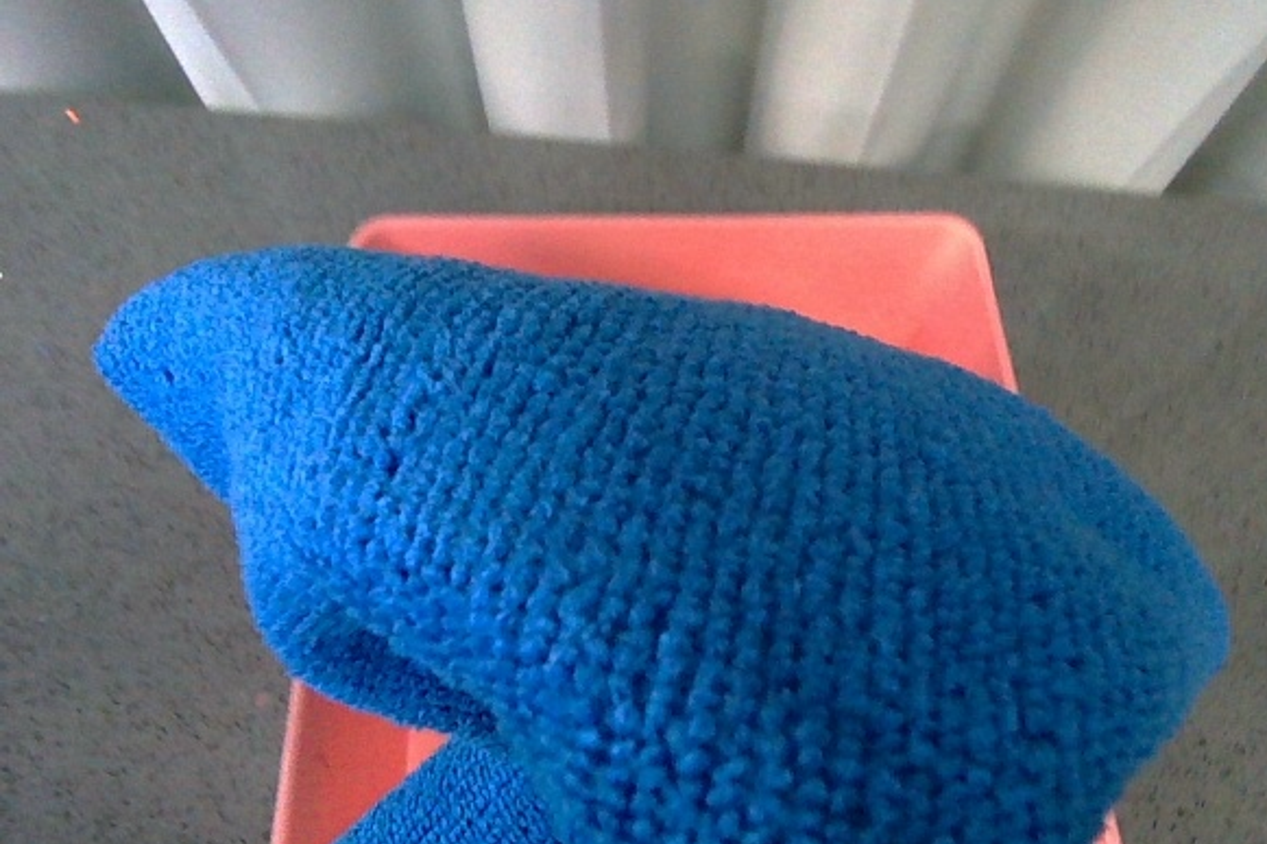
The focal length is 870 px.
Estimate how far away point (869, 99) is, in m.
0.43
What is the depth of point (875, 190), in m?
0.50
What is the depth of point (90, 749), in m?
0.35
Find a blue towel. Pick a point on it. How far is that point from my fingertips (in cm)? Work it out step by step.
Where the fingertips would meet: pixel (766, 622), depth: about 10.0 cm
Blue towel: pixel (821, 640), depth: about 6.3 cm
Forward = object depth - fingertip depth = 6.3 - 10.0 = -3.7 cm
Right of the fingertips: about 0.1 cm
Down from the fingertips: about -0.7 cm
Distance = sqrt(forward^2 + right^2 + down^2) = sqrt((-3.7)^2 + 0.1^2 + (-0.7)^2) = 3.8 cm
